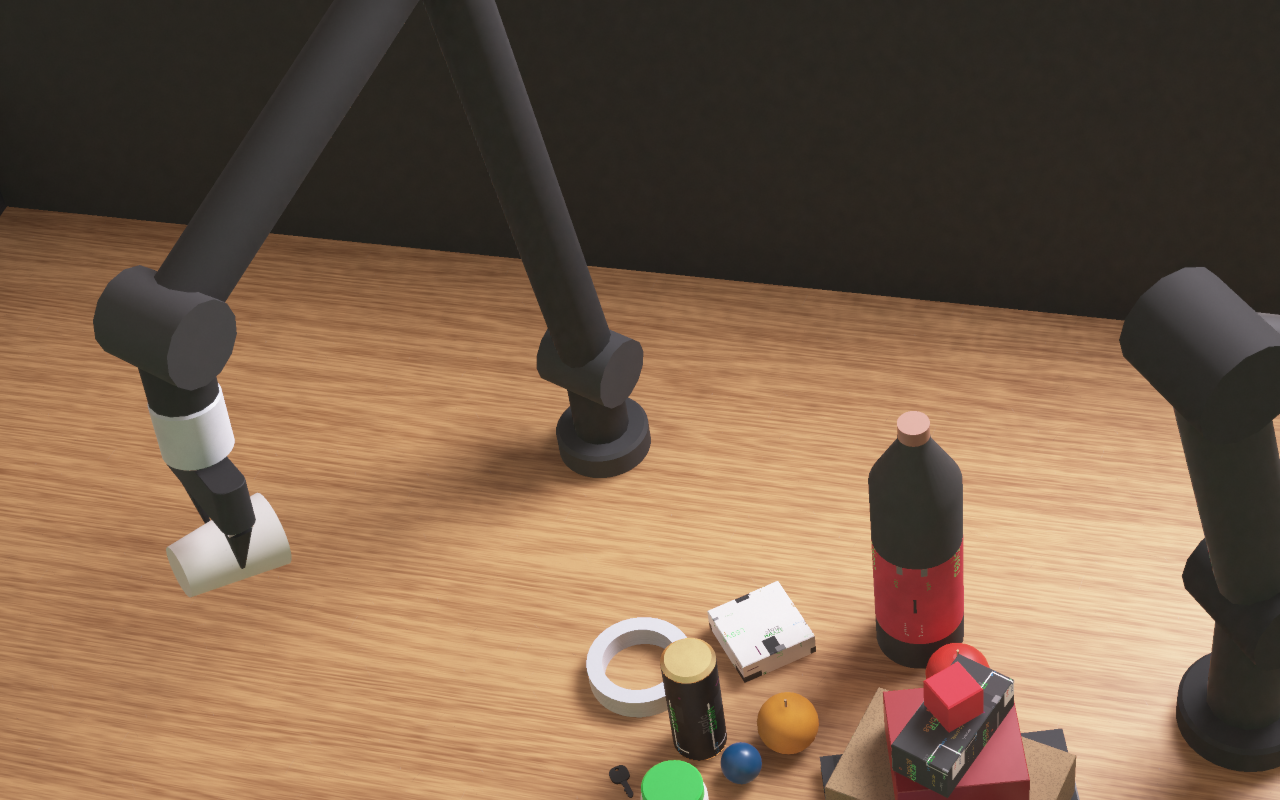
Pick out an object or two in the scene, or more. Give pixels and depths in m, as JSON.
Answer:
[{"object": "can", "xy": [694, 698], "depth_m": 2.083}]

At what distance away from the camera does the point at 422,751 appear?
220.4 centimetres

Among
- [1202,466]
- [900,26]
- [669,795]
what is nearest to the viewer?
[1202,466]

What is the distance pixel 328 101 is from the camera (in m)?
1.823

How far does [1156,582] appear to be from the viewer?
2250 millimetres

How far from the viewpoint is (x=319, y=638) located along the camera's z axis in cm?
232.0

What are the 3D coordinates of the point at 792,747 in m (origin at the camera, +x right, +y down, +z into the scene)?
(0.146, 0.333, 2.124)

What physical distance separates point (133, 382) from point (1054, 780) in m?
1.209

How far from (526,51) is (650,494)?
0.510 m

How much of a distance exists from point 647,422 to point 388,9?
2.393 feet

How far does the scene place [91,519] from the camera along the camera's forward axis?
247.5 centimetres

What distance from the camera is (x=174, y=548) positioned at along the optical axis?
6.330ft

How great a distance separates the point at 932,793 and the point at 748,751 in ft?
0.731

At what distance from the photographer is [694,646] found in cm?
208.9

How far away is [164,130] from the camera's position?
2700 millimetres

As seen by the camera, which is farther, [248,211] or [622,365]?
[622,365]

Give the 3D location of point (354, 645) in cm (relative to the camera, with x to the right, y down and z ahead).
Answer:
(-29.7, 25.6, 230.8)

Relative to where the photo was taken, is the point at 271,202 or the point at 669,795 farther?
the point at 669,795
